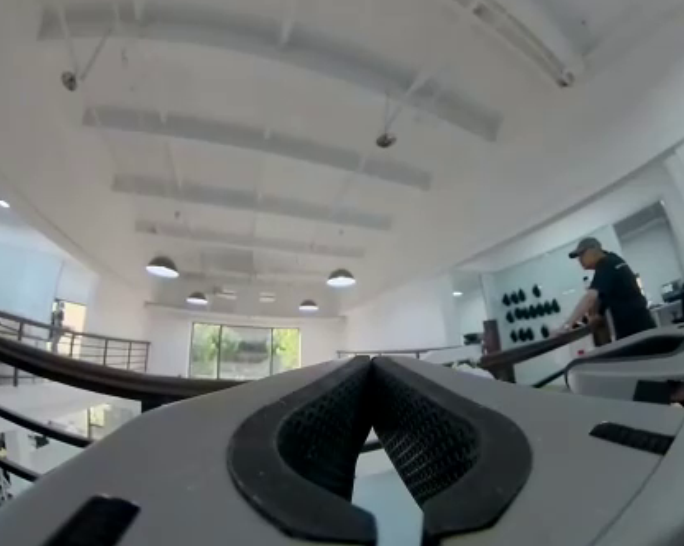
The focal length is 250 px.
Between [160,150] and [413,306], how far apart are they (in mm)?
4922

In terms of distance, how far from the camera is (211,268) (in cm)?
575.0

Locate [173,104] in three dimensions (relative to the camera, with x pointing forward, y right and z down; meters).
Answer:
(2.288, -2.090, -1.923)

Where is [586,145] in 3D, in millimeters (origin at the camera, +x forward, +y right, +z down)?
(1610, 2471, -1213)

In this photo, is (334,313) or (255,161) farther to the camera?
(334,313)

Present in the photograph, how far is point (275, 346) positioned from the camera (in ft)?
19.753

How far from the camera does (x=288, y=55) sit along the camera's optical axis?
1819mm

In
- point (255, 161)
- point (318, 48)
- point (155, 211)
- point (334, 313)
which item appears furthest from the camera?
point (334, 313)

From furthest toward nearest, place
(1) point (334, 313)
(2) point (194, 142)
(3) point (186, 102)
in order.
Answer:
1. (1) point (334, 313)
2. (2) point (194, 142)
3. (3) point (186, 102)

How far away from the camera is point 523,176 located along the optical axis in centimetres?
239.7

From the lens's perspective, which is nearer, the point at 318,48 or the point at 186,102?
the point at 318,48

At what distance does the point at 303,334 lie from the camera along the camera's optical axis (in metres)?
6.323

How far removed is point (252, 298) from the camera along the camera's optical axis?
6089mm

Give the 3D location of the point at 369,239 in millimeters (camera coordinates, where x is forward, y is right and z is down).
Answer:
(5285, 582, -723)

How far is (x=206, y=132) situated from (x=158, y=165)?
3.550 ft

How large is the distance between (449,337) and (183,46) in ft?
16.988

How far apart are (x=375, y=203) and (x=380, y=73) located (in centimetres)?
237.4

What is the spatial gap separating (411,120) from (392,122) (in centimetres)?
25.0

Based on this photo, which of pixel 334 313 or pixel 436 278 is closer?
pixel 436 278

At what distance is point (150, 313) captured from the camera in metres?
5.401

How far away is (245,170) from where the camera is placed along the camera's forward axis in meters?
3.411

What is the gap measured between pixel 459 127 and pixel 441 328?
10.159 feet

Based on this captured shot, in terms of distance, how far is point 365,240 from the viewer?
17.621 ft
